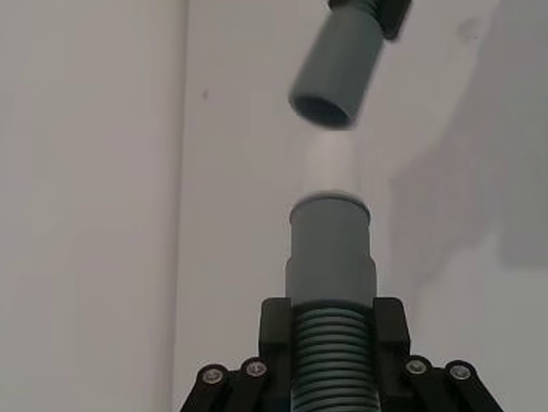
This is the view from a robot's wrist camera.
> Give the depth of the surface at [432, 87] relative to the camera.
38.0 cm
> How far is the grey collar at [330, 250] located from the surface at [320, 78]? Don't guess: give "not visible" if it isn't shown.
6.7 cm
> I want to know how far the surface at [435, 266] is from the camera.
31.0 cm
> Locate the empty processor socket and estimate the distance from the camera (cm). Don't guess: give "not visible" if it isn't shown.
not visible
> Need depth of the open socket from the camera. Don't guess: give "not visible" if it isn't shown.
20.4 cm
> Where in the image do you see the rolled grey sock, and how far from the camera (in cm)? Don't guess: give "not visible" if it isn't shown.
not visible
